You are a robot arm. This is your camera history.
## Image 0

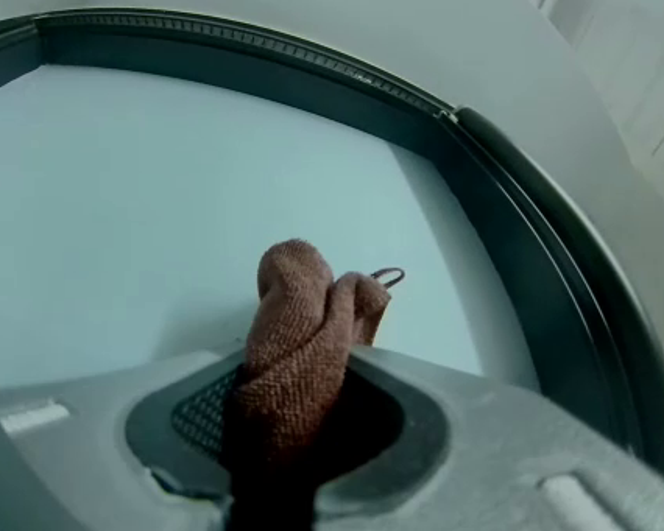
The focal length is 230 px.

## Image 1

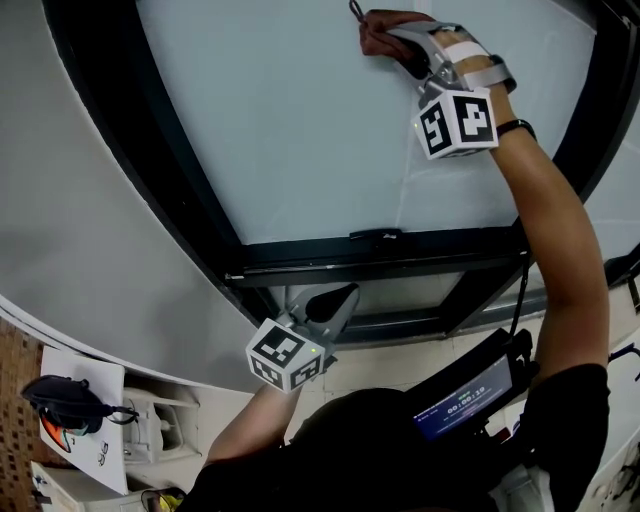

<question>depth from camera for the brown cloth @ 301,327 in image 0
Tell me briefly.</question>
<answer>6.9 centimetres.</answer>
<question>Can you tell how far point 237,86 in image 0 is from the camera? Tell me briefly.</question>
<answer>It's 26.2 centimetres away.</answer>
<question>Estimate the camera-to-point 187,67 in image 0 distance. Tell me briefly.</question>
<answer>Estimated at 22.2 centimetres.</answer>
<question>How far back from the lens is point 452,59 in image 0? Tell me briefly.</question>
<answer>Somewhere near 32.3 centimetres.</answer>
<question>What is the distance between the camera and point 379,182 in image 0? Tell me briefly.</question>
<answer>Around 27.1 centimetres.</answer>
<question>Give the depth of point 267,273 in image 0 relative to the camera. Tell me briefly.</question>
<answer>8.1 centimetres from the camera.</answer>
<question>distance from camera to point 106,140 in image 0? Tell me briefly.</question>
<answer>The camera is 12.8 centimetres from point 106,140 in image 0.</answer>
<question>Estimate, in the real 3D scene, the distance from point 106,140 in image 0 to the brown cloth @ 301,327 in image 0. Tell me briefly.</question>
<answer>Estimated: 22.8 centimetres.</answer>
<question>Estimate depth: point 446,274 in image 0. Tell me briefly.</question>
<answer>22.7 centimetres.</answer>
